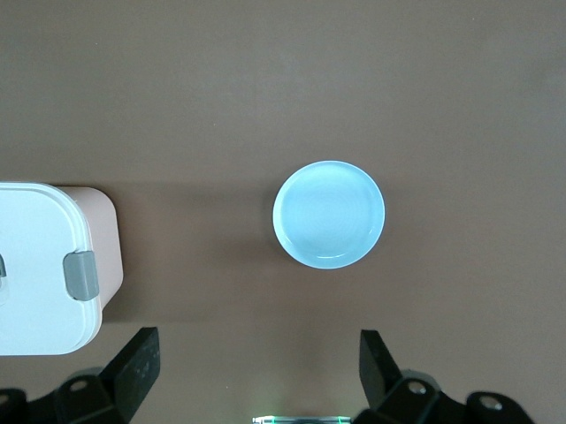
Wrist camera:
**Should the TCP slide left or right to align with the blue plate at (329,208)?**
Right, I think.

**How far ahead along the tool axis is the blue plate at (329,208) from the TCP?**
Around 415 millimeters to go.

